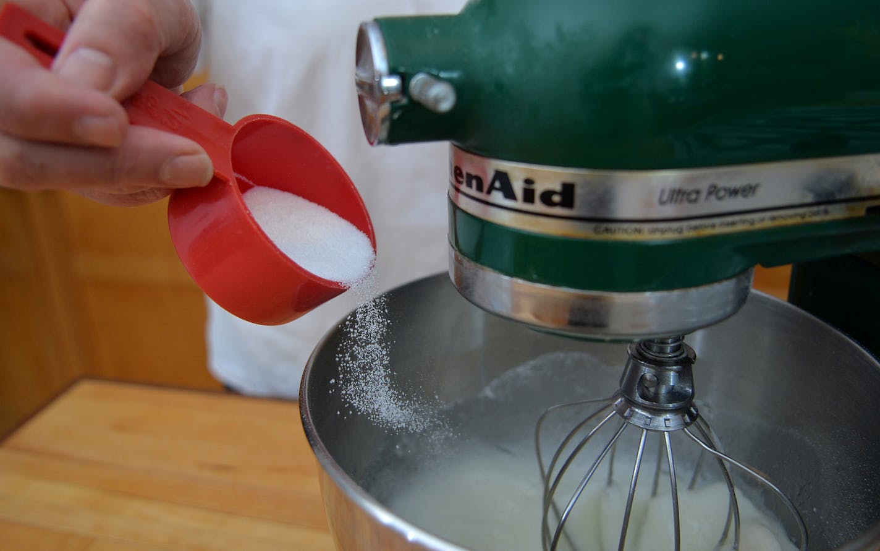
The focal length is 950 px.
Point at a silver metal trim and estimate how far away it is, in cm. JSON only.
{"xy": [599, 305], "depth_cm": 33.3}
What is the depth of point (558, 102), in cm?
31.4
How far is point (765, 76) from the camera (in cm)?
31.5
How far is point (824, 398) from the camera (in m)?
0.427
